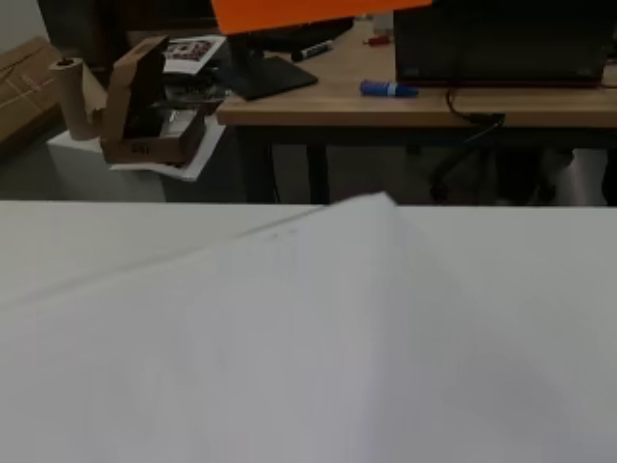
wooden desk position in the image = (405,103)
